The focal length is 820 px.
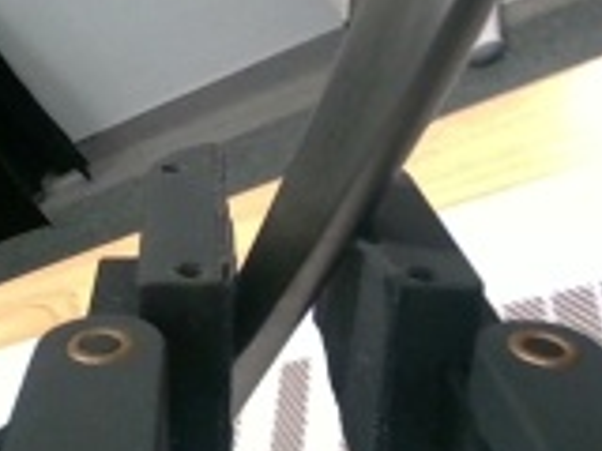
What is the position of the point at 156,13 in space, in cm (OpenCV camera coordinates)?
(-32.3, -47.4, 177.6)

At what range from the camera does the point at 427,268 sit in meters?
0.082

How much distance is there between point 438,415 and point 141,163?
1866 millimetres

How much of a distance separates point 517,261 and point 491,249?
0.010 meters

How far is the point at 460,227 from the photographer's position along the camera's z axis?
0.886 feet

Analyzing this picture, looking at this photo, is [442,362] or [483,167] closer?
[442,362]

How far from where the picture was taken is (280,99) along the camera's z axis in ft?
5.961

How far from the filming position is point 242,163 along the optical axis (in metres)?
1.695

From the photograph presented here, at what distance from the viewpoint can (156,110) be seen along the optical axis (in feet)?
6.347

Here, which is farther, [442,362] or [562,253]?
[562,253]

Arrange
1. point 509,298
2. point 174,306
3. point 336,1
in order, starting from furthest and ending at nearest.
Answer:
point 336,1 → point 509,298 → point 174,306

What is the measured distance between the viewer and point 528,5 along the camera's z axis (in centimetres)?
157.2

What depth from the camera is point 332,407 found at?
242mm

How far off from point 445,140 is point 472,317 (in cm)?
26.0

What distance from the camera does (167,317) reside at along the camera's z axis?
0.259 ft

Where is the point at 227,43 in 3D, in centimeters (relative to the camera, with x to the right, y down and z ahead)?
(-16.7, -41.2, 182.3)

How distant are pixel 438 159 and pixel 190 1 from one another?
5.024 feet
